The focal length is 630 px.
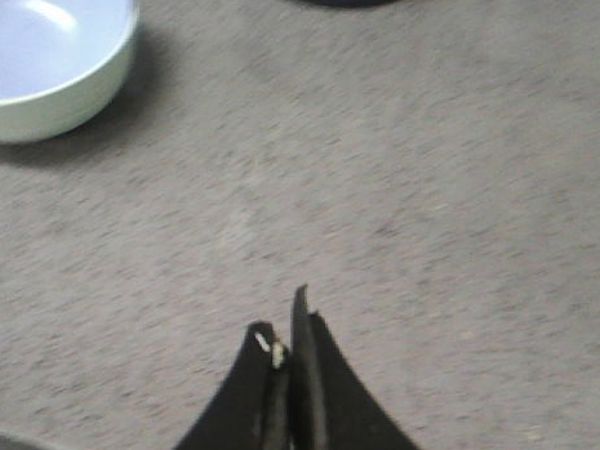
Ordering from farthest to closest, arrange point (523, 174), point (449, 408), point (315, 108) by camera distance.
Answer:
1. point (315, 108)
2. point (523, 174)
3. point (449, 408)

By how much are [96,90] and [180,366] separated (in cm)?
15.7

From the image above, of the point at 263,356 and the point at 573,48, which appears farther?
the point at 573,48

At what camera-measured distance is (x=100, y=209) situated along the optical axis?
13.33 inches

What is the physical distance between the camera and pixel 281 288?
0.31 meters

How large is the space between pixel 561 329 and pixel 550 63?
19.9cm

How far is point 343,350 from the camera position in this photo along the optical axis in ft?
0.97

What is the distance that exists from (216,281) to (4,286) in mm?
103

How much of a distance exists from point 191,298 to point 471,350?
0.13 metres

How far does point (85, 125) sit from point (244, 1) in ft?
0.51

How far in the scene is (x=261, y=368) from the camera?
0.09m

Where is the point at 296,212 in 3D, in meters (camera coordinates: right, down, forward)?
(-0.002, -0.007, 0.342)

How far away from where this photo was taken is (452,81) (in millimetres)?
410

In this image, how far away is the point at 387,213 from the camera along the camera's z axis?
34.4 centimetres

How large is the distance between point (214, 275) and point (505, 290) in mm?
143

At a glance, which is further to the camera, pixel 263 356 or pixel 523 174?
pixel 523 174

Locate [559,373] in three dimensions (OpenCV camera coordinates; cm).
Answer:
(11.5, 6.6, 29.4)

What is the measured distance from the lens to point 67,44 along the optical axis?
405 mm

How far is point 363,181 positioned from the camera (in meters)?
0.36

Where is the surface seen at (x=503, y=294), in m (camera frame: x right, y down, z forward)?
(0.099, 0.034, 0.317)

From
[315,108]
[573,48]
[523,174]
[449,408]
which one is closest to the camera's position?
[449,408]

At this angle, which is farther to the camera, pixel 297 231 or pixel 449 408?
pixel 297 231

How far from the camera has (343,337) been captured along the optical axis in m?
0.30
